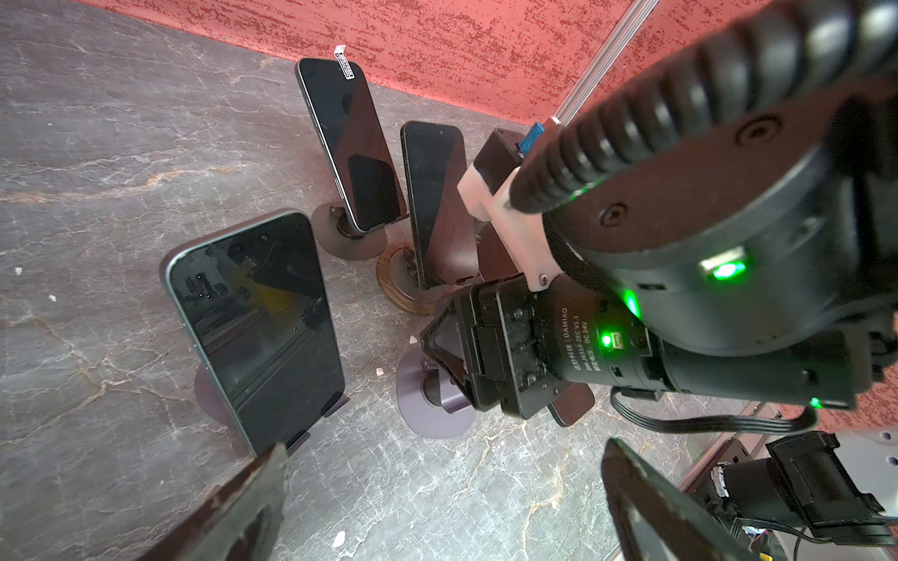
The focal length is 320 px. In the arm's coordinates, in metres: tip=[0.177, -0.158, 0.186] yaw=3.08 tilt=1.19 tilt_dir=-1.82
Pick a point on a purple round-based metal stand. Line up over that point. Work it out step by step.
Purple round-based metal stand: pixel (431, 412)
Where the gripper would land: (332, 515)
Error right in the image ≈ 0.074 m
Error up in the image ≈ 0.075 m
Image right, in the arm's axes = (cos(yaw), sin(yaw)) = (cos(3.08), sin(3.08)) = (-0.998, 0.062)
Image up, in the arm's axes = (-sin(yaw), cos(yaw)) = (-0.062, -0.998)
Move = error right × image right + error up × image up = 0.074 × (-0.998, 0.062) + 0.075 × (-0.062, -0.998) = (-0.079, -0.070) m
Target = tip + move = (0.177, -0.158) + (-0.079, -0.070) = (0.098, -0.228) m
Distance to move = √((-0.079)² + (-0.070)²) = 0.106 m
Lined up before moving (within 0.02 m)? 0.106 ≥ 0.02, so no
